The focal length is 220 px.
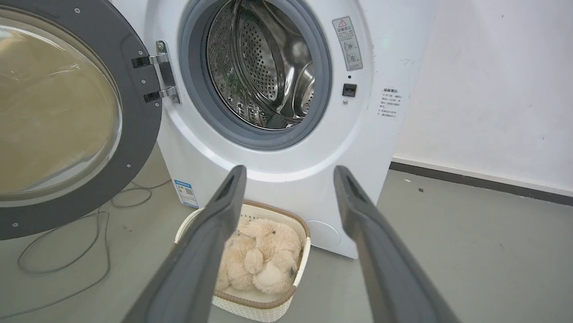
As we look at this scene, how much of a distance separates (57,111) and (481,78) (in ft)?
3.59

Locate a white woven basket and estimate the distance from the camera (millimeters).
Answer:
(264, 309), 420 millimeters

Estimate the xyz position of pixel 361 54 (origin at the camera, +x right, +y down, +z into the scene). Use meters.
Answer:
(0.121, -0.170, 0.349)

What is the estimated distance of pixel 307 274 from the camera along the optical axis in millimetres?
601

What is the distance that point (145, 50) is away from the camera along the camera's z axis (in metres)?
0.44

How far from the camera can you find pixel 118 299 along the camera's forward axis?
1.781ft

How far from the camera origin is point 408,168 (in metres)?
0.94

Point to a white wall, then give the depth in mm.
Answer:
(492, 89), 697 mm

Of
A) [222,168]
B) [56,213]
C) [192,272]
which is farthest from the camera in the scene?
[222,168]

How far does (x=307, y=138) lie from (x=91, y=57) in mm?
421

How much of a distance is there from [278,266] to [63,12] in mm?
596

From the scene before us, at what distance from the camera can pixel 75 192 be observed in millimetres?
420

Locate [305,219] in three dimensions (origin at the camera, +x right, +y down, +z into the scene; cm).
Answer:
(5.2, 15.7, 58.5)

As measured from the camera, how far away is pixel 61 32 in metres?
0.32

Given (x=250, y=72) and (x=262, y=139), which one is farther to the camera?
(x=250, y=72)

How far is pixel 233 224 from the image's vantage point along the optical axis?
8.8cm

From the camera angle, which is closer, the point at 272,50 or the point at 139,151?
the point at 139,151

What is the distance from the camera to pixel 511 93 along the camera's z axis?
0.69 metres

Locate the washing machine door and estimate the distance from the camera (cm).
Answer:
(58,117), 34.5 cm

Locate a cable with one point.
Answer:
(63, 255)

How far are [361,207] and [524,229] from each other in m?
1.03
